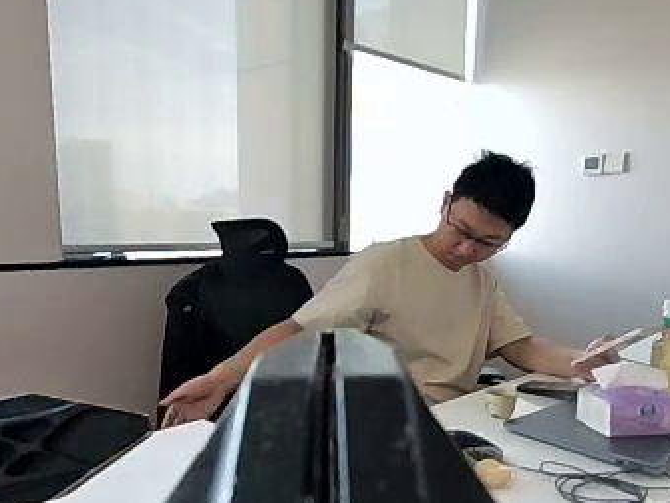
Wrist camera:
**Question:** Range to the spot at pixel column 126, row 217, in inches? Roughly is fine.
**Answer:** 64 in.

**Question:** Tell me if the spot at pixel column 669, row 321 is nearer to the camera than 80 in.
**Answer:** Yep.

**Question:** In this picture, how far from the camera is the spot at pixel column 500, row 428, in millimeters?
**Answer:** 930 mm.

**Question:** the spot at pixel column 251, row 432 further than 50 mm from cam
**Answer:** Yep.

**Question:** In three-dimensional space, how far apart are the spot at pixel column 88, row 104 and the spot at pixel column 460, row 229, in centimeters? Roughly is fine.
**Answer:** 98 cm.

